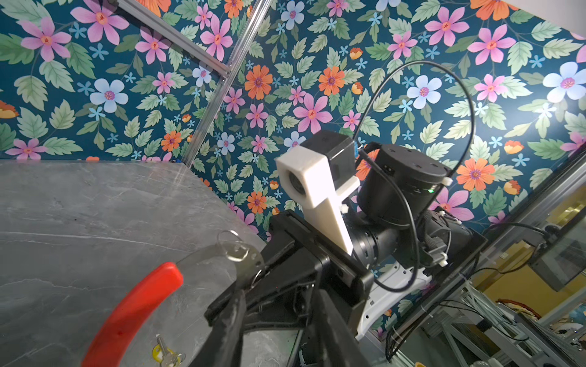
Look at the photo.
Q1. Which way must you shift to be aligned with the yellow-headed key at x=165, y=352: left or right?
A1. left

Q2. Please report the distance between the lens and the red segment at x=136, y=311. Answer in inches.
A2. 4.2

Q3. If you want to line up with the red segment at x=136, y=311, is it a left or a right move?
A3. left

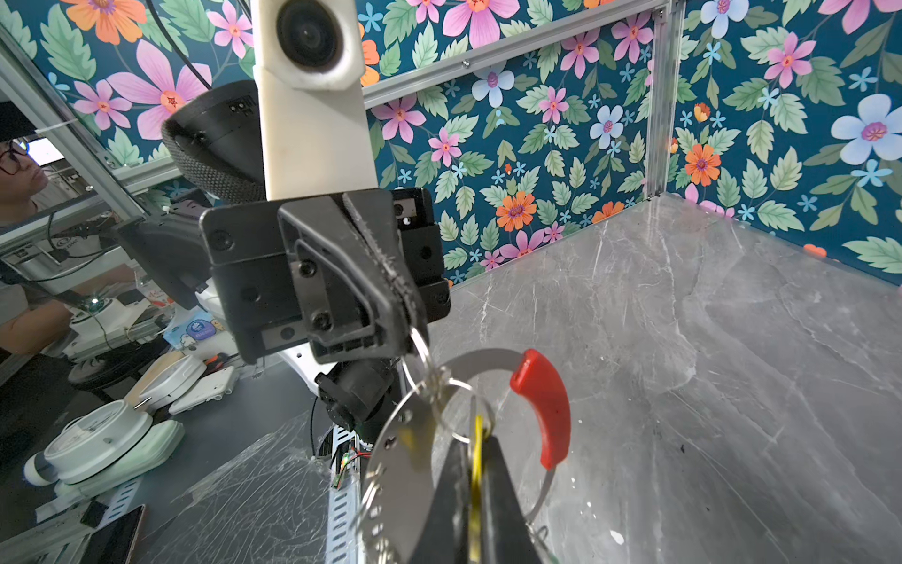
Q4. Please report the distance between the lens and the key at x=476, y=454. Answer in inches.
A4. 3.2

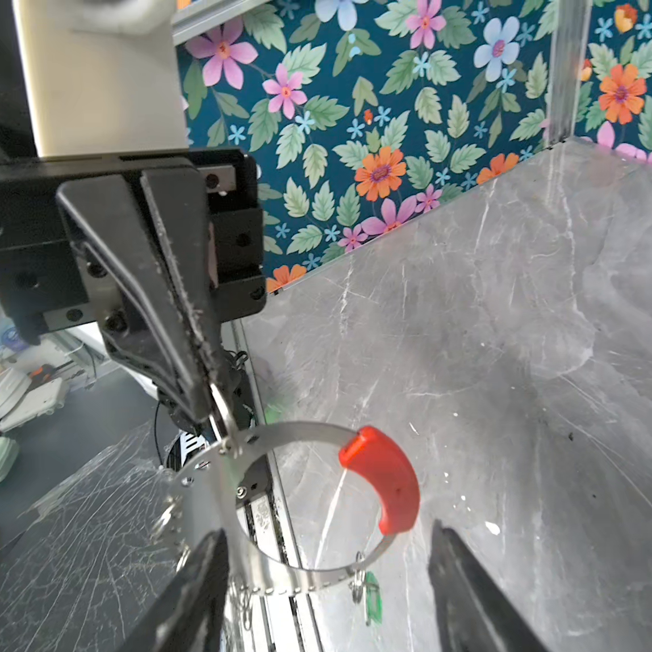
Q5. Please report the distance between the lens and the green tag at x=370, y=595. Answer in inches.
A5. 13.8

